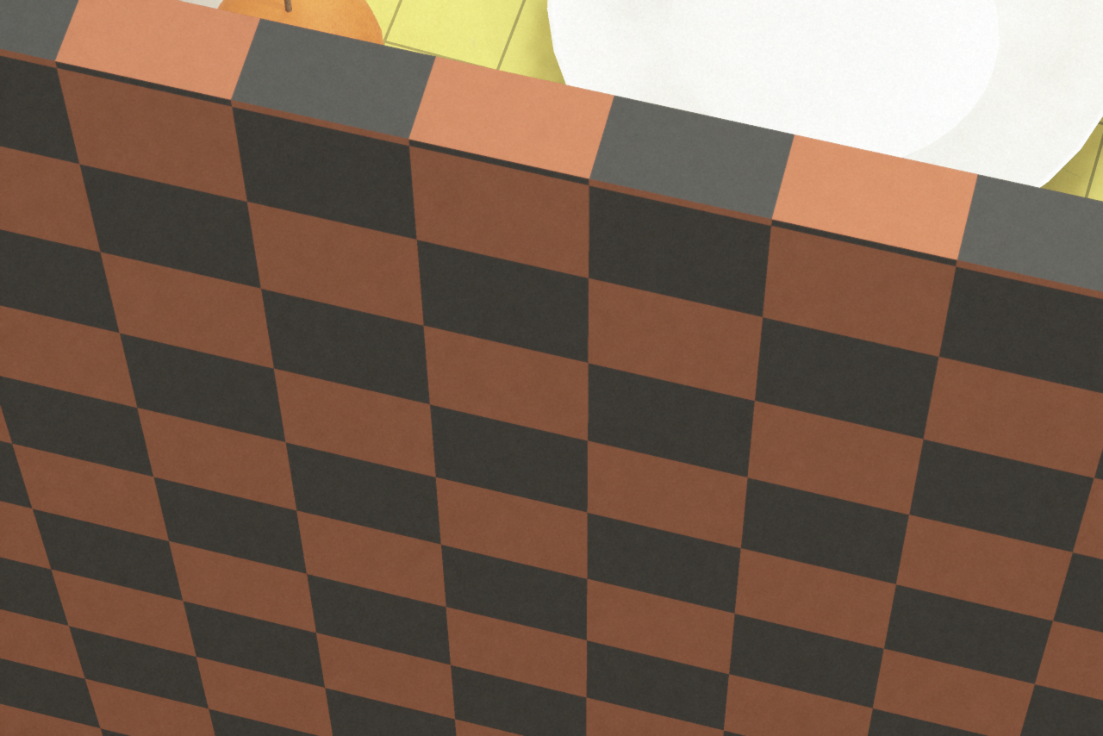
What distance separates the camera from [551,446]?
0.798 metres

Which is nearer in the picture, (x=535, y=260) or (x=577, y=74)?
(x=535, y=260)

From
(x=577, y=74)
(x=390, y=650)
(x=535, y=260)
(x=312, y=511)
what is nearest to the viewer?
(x=535, y=260)

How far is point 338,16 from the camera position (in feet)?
4.213

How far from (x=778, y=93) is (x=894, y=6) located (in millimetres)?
60

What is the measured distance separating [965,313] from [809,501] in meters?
0.101

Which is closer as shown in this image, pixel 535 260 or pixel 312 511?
pixel 535 260

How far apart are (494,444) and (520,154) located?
125 millimetres

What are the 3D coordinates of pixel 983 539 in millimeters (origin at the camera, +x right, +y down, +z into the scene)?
(96, 38, 783)

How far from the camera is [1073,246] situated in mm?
684

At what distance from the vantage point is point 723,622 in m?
0.857

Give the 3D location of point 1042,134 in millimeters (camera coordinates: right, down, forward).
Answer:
(181, -86, 1306)

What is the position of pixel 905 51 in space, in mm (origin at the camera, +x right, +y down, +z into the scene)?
(134, -120, 1339)

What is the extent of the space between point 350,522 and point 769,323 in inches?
6.86

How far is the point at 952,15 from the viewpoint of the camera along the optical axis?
1347 millimetres

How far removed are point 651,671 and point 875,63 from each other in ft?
1.614

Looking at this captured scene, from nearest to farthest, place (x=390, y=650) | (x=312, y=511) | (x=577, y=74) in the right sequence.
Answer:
(x=312, y=511), (x=390, y=650), (x=577, y=74)

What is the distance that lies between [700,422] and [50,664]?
0.298 meters

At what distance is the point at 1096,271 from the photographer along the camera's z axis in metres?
0.681

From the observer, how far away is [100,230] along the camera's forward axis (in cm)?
76.4

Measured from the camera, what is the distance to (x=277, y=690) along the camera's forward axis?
972 millimetres

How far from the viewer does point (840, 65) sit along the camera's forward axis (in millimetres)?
1337
